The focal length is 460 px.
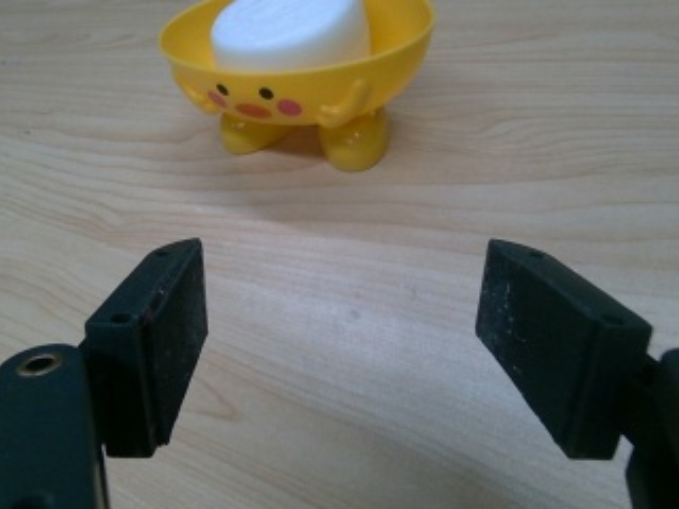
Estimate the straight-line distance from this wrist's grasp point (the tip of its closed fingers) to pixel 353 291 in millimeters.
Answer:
62

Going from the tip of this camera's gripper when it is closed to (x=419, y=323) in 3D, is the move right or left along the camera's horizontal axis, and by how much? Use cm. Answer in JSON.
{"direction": "right", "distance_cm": 2.7}

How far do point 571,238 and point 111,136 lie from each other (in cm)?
24.8

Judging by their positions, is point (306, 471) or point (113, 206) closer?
point (306, 471)

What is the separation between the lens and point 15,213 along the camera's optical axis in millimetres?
241

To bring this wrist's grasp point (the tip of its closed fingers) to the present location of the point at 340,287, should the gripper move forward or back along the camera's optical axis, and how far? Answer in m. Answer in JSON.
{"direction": "forward", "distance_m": 0.063}

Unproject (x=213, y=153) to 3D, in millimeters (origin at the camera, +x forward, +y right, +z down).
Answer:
(238, -67, -53)

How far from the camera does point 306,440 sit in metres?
0.145

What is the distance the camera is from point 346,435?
0.473ft

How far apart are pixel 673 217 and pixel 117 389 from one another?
0.605ft

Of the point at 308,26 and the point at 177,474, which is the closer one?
the point at 177,474

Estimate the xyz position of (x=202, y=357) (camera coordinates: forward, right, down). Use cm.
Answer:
(16.8, -5.1, 3.8)

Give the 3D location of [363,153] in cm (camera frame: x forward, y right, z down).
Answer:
(20.5, 1.0, -4.5)

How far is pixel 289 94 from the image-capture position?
0.173 meters

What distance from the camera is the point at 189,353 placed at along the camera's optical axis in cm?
8.8

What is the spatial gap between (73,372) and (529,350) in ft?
0.251

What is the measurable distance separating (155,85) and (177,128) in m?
0.057

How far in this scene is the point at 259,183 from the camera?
0.714ft

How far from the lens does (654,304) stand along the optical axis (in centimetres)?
15.3

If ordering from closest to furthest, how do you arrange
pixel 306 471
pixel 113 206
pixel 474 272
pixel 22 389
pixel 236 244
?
pixel 22 389
pixel 306 471
pixel 474 272
pixel 236 244
pixel 113 206

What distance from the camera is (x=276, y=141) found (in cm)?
23.3

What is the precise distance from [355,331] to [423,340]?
23mm

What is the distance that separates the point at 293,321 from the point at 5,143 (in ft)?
0.842

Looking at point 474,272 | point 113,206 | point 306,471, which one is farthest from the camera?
point 113,206

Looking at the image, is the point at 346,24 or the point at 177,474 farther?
the point at 346,24

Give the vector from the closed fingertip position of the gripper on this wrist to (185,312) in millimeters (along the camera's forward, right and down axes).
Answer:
(-27, -30, 5)

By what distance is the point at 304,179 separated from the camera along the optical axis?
21.4cm
